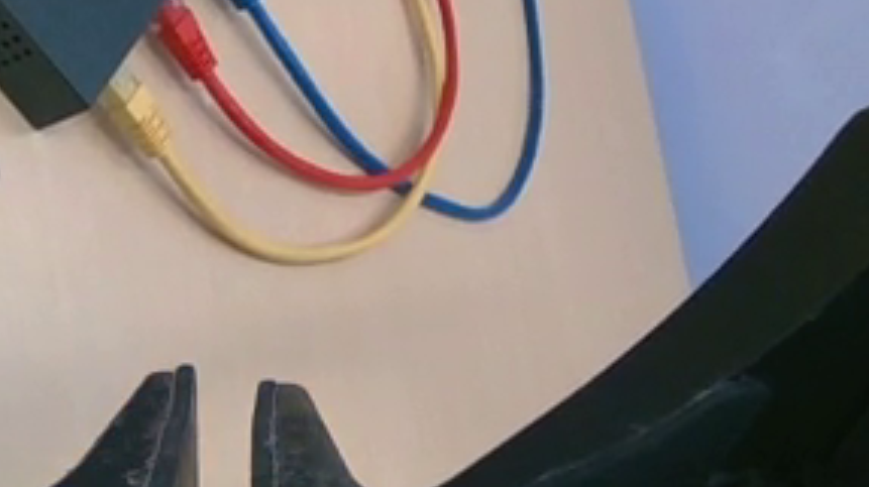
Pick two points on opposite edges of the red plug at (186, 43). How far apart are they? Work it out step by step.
True span ≈ 2.9 cm
Opposite edges: (163, 4), (207, 77)
Span in pixels = √((207 - 163)² + (77 - 4)²) = 85 px
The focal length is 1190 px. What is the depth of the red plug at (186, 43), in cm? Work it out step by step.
Depth = focal length × true span / span in pixels = 1190 × 2.9 / 85 = 40.6 cm
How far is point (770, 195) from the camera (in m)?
0.752
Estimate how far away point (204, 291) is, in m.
0.406
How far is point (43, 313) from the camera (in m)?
0.349
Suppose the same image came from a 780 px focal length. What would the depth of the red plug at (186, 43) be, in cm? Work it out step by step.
Depth = focal length × true span / span in pixels = 780 × 2.9 / 85 = 26.6 cm
